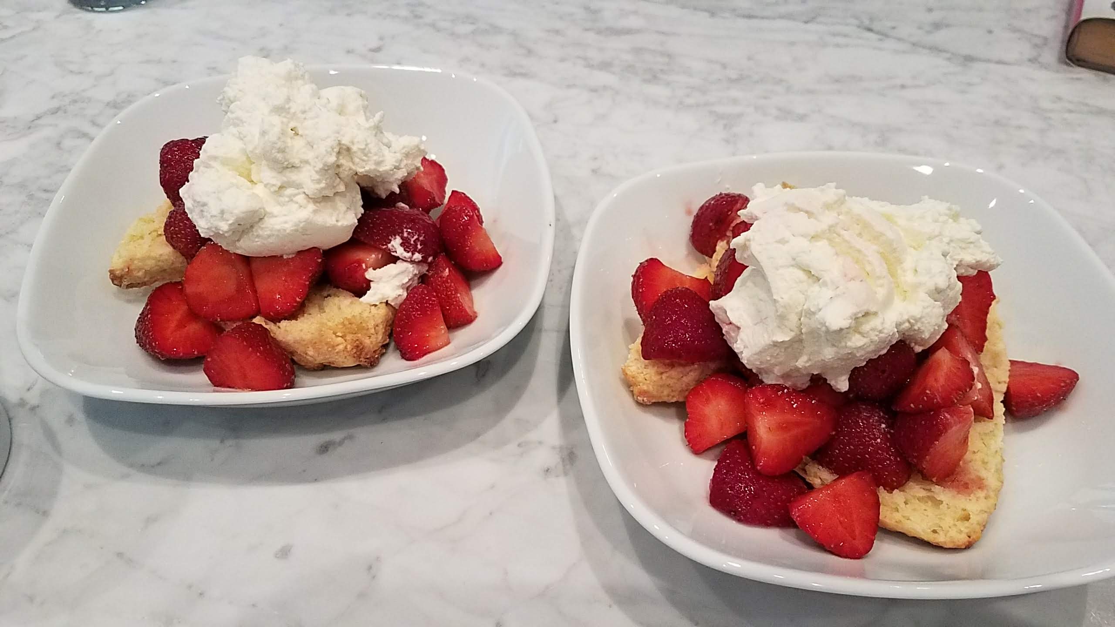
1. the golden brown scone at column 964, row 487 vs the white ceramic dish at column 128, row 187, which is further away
The white ceramic dish is deeper.
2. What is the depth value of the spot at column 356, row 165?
About 32.0cm.
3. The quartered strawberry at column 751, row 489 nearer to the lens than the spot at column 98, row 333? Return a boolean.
True
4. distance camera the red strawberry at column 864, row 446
Looks like 28.4cm.
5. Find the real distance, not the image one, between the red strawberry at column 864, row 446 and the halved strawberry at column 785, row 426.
approx 2.8cm
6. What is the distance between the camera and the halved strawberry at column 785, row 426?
It's roughly 28.0cm from the lens.
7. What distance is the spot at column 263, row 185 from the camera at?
It's about 30.7cm away.
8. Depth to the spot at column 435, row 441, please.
Roughly 32.8cm.
